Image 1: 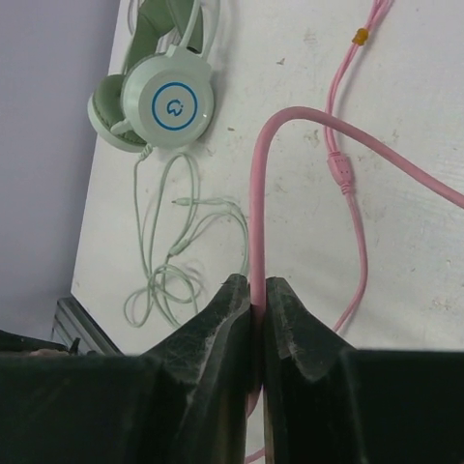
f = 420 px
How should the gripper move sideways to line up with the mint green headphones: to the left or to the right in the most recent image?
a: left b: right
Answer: a: left
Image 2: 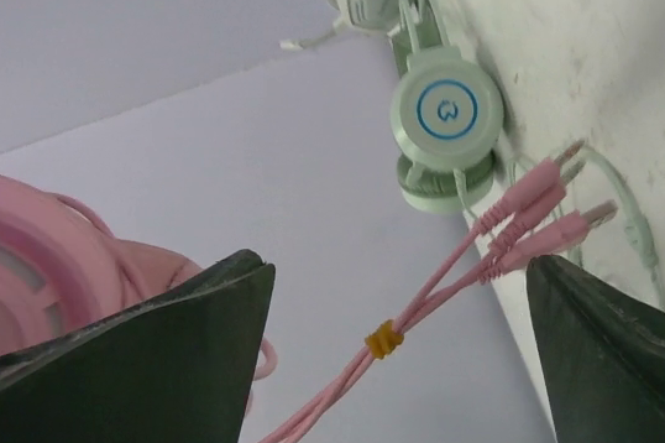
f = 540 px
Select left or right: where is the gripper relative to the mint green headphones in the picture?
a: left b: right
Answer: a: left
